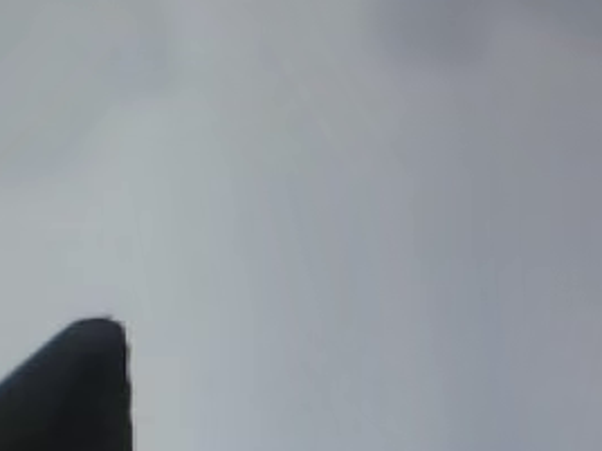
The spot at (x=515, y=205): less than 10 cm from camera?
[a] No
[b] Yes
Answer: a
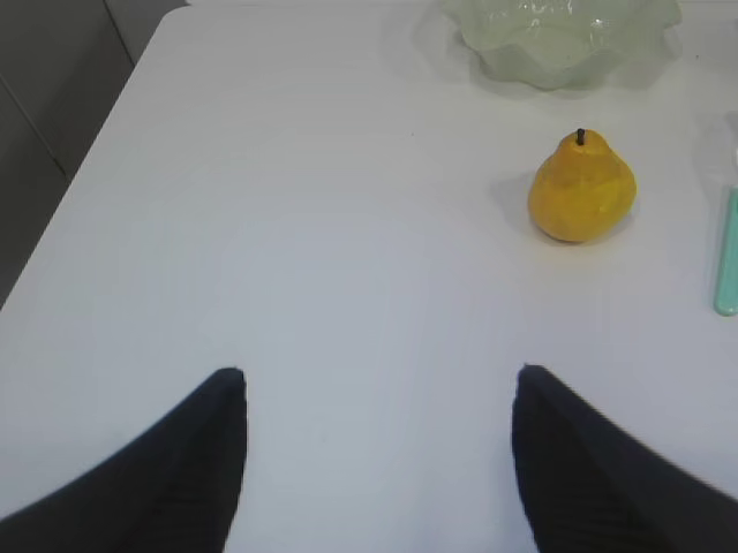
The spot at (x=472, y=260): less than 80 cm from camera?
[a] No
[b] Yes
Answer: b
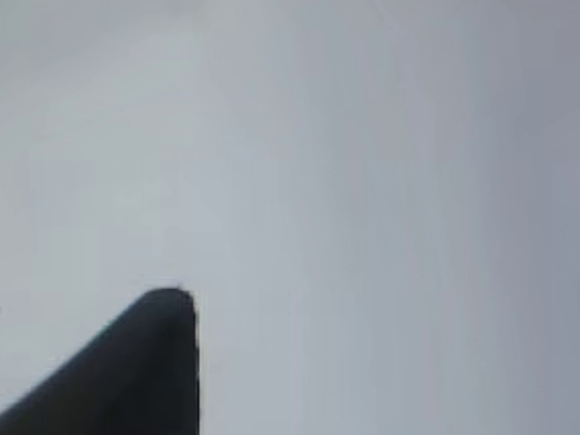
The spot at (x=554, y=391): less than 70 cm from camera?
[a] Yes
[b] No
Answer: a
